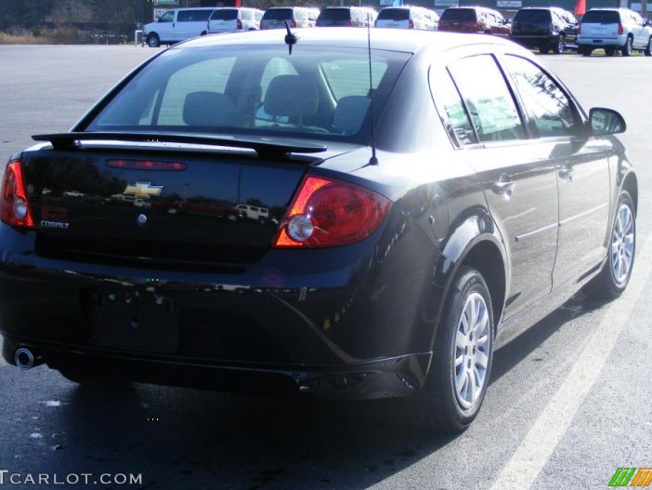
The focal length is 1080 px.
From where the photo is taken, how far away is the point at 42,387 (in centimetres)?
490

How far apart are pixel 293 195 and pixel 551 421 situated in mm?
1596

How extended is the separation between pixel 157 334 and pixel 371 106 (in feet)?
4.10

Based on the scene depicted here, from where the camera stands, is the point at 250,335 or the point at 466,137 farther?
the point at 466,137

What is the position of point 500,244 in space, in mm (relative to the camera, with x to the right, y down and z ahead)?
(738, -4, 4566)

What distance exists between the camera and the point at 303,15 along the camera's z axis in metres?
50.2

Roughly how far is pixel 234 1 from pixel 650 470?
203 feet

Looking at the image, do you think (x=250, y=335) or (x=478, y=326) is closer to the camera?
(x=250, y=335)

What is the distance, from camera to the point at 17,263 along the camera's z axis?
406 cm

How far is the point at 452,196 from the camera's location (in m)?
4.21

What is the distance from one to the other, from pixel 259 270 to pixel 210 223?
0.25m

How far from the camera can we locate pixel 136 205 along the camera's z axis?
3.88m

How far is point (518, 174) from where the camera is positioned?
483 centimetres

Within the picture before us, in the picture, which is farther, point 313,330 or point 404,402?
point 404,402

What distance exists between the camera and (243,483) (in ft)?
12.5

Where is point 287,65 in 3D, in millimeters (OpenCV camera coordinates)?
(-169, -785, 4715)

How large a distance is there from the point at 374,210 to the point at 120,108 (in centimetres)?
153

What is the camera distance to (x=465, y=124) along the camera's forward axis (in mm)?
4654

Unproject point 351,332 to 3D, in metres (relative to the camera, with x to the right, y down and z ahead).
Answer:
(0.09, 0.30, 3.74)

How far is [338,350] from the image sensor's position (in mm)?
3739

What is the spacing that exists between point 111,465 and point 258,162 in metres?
1.25
